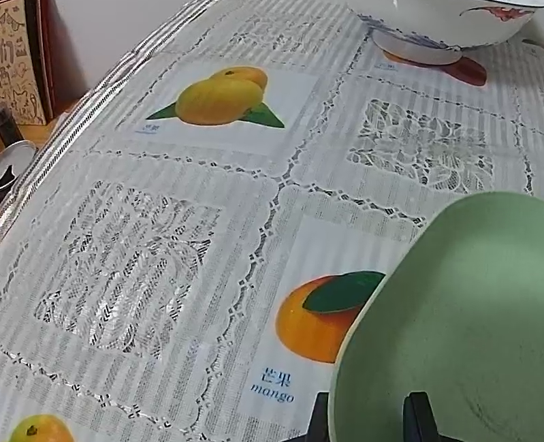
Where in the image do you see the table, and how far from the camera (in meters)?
(173,249), 0.193 meters

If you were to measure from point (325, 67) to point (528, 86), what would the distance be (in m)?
0.165

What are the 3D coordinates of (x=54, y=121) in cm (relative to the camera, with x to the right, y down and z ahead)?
(-34.2, -16.5, 57.8)

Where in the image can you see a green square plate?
[521, 365]

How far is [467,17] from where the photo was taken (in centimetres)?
22.2

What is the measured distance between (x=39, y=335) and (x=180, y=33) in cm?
26.4

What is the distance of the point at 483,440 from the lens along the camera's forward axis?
11.5 centimetres

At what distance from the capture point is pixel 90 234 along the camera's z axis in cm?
20.2

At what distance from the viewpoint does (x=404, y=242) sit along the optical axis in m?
0.188

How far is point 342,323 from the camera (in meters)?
0.166

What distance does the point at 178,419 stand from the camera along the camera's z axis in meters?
0.145

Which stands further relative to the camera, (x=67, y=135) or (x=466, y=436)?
(x=67, y=135)

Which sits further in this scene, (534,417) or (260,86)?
(260,86)

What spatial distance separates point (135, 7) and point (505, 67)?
1.452 ft

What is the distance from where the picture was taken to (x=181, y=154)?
232 millimetres

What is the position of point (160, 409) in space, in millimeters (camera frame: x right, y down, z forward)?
(-47, 70, 148)

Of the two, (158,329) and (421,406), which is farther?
(158,329)

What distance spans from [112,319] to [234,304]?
0.056 meters

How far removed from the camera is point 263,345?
0.530ft
